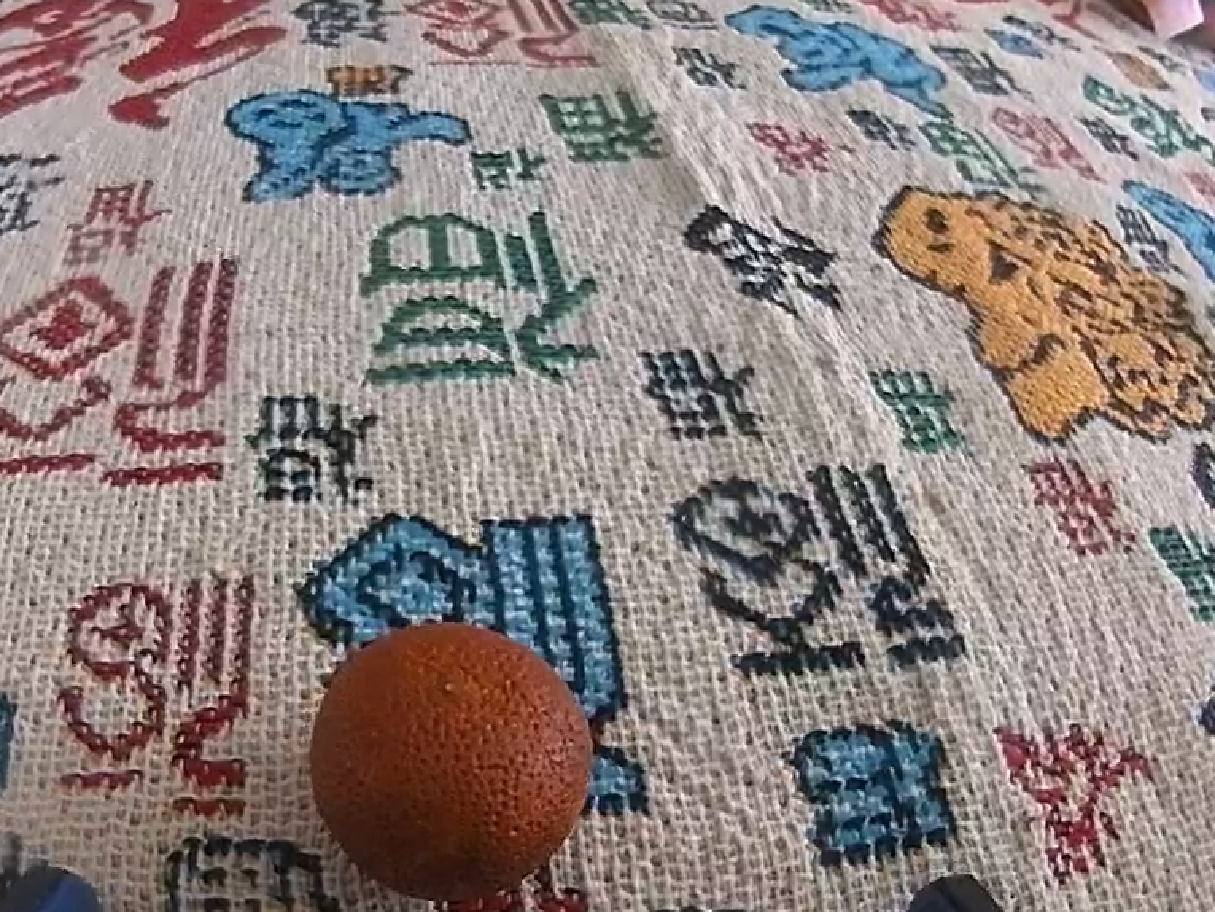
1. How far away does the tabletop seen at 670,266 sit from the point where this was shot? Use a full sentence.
Looking through the camera, the tabletop seen at 670,266 is about 19.0 centimetres away.
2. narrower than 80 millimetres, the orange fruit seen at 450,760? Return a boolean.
true
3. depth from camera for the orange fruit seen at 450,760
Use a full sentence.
The orange fruit seen at 450,760 has a depth from the camera of 10.0 centimetres.
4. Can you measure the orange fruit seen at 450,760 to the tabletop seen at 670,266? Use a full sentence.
The estimated distance from the tabletop seen at 670,266 to the orange fruit seen at 450,760 is 13.0 centimetres.
